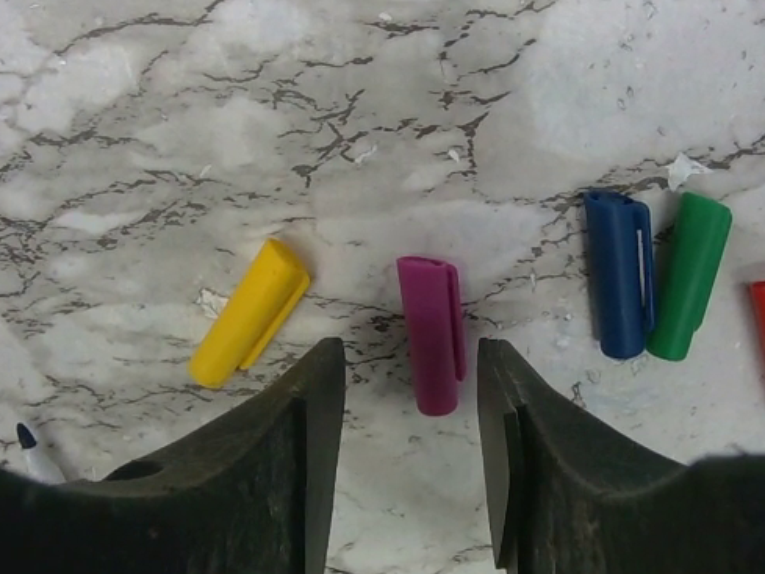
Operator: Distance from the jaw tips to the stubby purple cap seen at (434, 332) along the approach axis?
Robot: 0.2 inches or so.
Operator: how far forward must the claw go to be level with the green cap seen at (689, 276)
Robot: That'd be 0.5 inches.
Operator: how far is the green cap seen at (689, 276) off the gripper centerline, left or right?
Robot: From here, 2.7 inches right.
